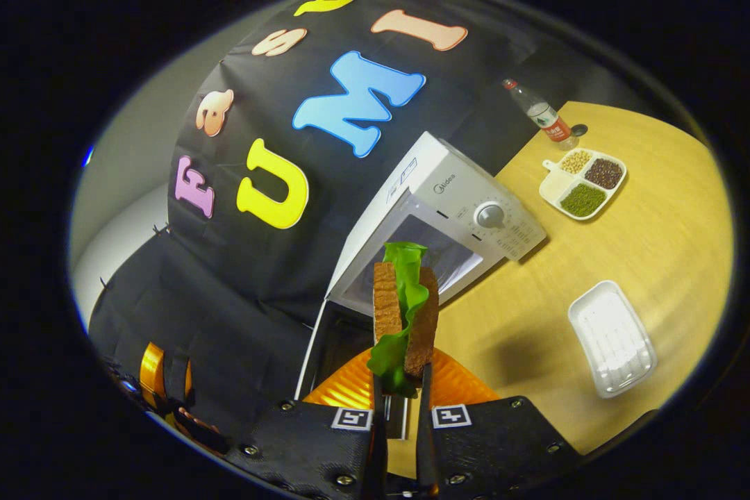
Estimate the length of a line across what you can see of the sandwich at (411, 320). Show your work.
Actual span ≈ 3.5 cm
Endpoints: (373, 317), (436, 322)
Span in the image = √((436 − 373)² + (322 − 317)²) = 63 px
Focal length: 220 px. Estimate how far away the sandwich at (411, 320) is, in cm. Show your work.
Distance = focal length × actual span ÷ span in the image = 220 × 3.5 ÷ 63 = 12.2 cm
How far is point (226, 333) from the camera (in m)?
0.778
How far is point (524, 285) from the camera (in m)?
0.341
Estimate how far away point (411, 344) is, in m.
0.107
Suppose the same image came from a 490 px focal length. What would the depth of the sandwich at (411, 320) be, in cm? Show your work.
Distance = focal length × actual span ÷ span in the image = 490 × 3.5 ÷ 63 = 27.2 cm
